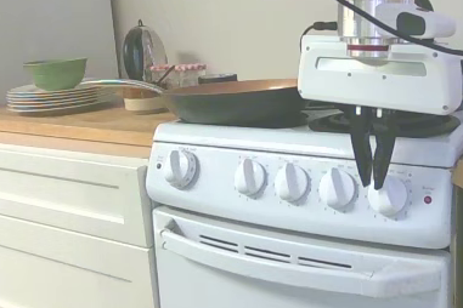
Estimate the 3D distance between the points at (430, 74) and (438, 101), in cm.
2.8
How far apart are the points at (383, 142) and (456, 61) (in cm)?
12.3
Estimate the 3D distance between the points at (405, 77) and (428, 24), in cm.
6.4
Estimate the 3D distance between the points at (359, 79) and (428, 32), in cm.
10.3
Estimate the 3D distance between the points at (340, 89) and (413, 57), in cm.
9.9
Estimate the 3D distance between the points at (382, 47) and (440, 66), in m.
0.069
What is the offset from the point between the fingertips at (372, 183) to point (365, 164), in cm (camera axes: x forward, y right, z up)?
-0.9, -1.0, 2.5
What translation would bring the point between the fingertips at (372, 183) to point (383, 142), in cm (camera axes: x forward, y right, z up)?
-2.7, 0.9, 5.2
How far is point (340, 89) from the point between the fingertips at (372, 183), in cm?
11.9
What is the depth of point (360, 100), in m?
0.550
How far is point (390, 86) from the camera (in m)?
0.524
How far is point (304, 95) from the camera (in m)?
0.598
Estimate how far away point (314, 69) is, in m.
0.585
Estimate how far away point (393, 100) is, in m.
0.524
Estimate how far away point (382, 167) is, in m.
0.558
